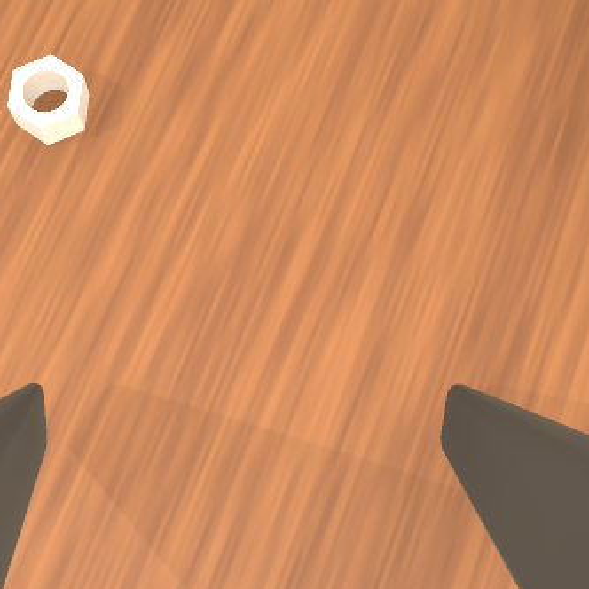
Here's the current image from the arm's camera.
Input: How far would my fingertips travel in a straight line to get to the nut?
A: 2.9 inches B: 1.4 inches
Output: A
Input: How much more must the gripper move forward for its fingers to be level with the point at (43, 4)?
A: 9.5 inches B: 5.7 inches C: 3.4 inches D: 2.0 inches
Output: D
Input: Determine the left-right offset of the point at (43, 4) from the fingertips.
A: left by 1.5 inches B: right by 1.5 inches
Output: A
